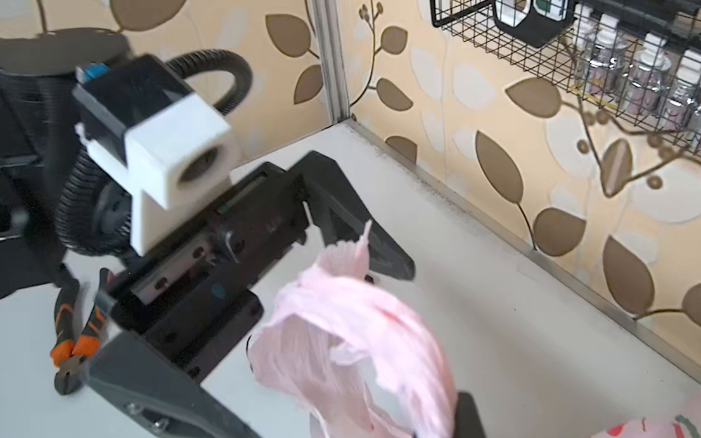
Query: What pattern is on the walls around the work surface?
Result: Leaves and branching stems
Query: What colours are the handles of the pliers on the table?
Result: Black and orange
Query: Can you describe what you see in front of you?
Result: A black gripper with a white-fronted camera unit on another arm is over a white work surface, next to some crumpled pink material in the foreground. A pair of pliers lies on the left, and patterned walls stand behind. A black wire rack holding small clear bottles hangs at the upper right.
Query: Report the depth value at the point at [392, 325]. [cm]
Result: 10.0 cm.
